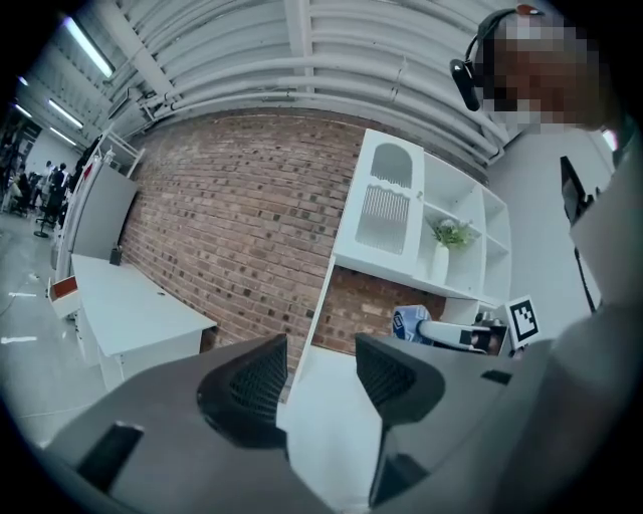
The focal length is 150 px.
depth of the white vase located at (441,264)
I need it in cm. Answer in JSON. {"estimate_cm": 59.1}
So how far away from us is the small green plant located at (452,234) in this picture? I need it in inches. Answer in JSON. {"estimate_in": 21.4}
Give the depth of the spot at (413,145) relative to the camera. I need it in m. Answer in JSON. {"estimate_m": 0.601}
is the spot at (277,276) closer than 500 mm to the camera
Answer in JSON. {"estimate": false}
